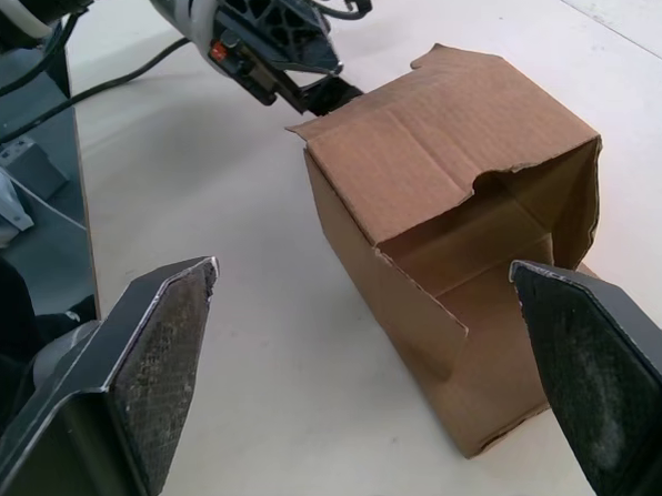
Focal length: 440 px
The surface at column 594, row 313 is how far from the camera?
The camera sees the surface at column 594, row 313 at a depth of 2.8 in.

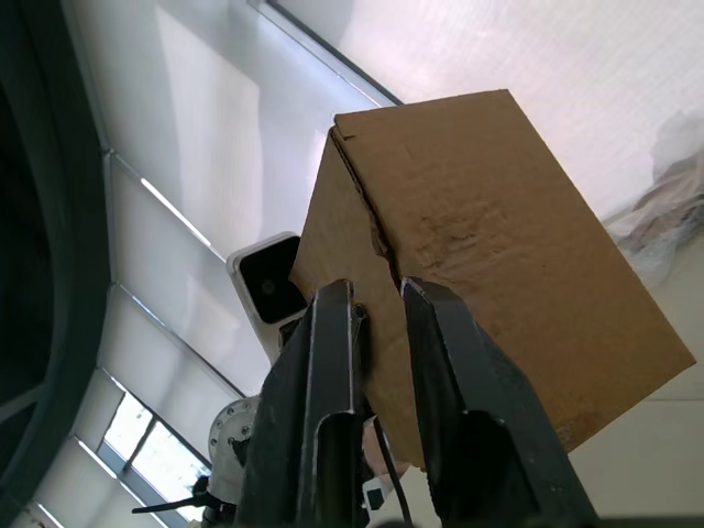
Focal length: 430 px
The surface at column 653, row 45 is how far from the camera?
The camera sees the surface at column 653, row 45 at a depth of 26.1 in.

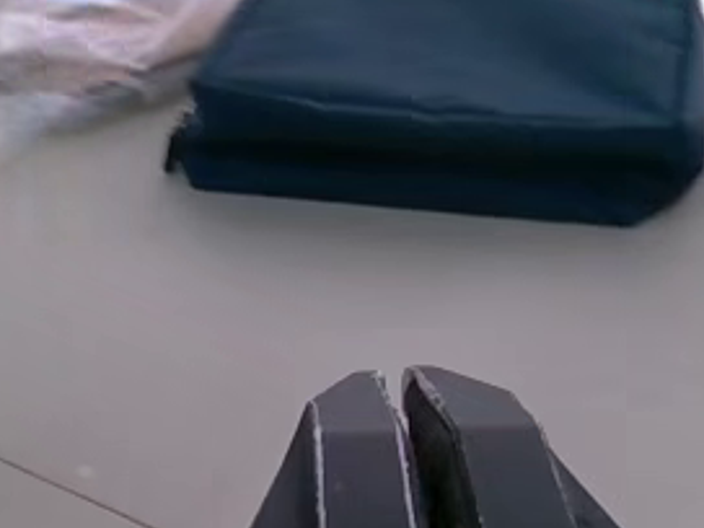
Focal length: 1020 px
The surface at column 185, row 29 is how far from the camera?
The camera sees the surface at column 185, row 29 at a depth of 23.1 in.

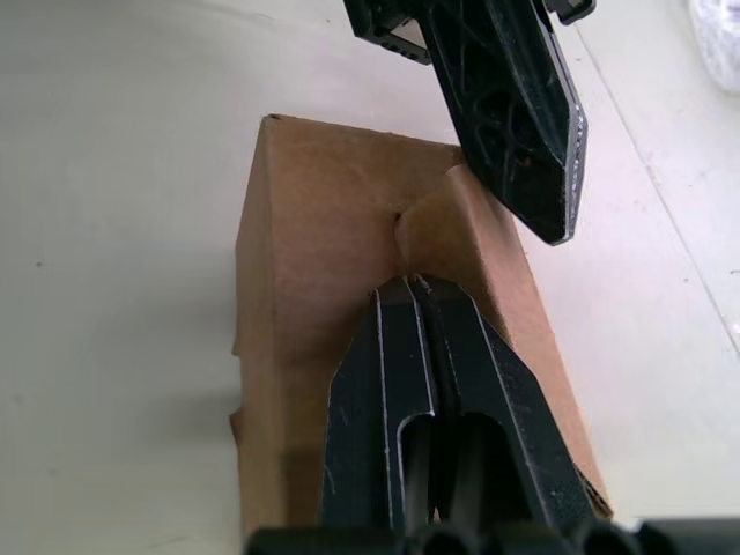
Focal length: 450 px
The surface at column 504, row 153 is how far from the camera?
The camera sees the surface at column 504, row 153 at a depth of 4.2 in.

